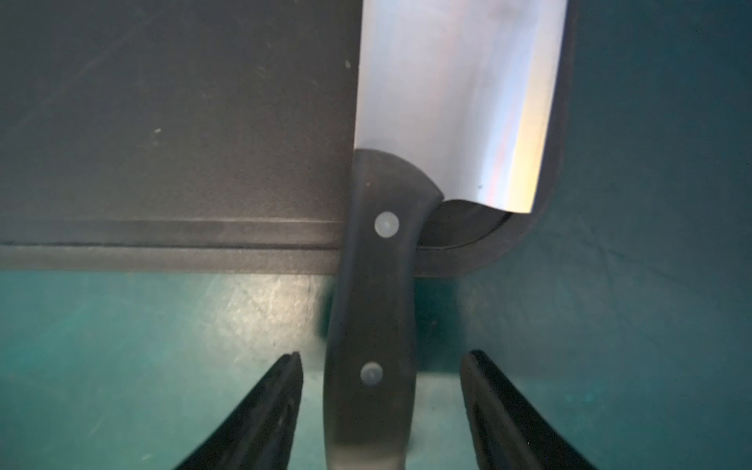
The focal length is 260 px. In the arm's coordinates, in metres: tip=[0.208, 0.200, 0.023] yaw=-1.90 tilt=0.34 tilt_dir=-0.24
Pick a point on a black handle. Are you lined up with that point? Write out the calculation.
Black handle: at (369, 371)
Where the gripper would land: (376, 377)
Error right in the picture: about -0.002 m
Error up in the picture: about 0.008 m
Picture right, in the arm's axes = (cos(yaw), sin(yaw)) = (cos(-1.90), sin(-1.90)) = (-0.323, -0.946)
Picture up, in the arm's axes = (-sin(yaw), cos(yaw)) = (0.946, -0.323)
Move = error right * picture right + error up * picture up = -0.002 * (-0.323, -0.946) + 0.008 * (0.946, -0.323) = (0.008, -0.001) m
Target = tip + move = (0.208, 0.200) + (0.008, -0.001) = (0.216, 0.199) m
Distance to move = sqrt(0.008^2 + (-0.001)^2) = 0.008 m
Lined up (within 0.02 m)? 0.008 < 0.02, so yes
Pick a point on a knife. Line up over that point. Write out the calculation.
Knife: at (458, 69)
Where the gripper would land: (376, 377)
Error right in the picture: about 0.026 m
Error up in the picture: about 0.098 m
Picture right, in the arm's axes = (cos(yaw), sin(yaw)) = (cos(-1.90), sin(-1.90)) = (-0.323, -0.946)
Picture up, in the arm's axes = (-sin(yaw), cos(yaw)) = (0.946, -0.323)
Move = error right * picture right + error up * picture up = 0.026 * (-0.323, -0.946) + 0.098 * (0.946, -0.323) = (0.084, -0.056) m
Target = tip + move = (0.208, 0.200) + (0.084, -0.056) = (0.292, 0.144) m
Distance to move = sqrt(0.084^2 + (-0.056)^2) = 0.101 m
Lined up to begin with (within 0.02 m)? 0.101 >= 0.02, so no
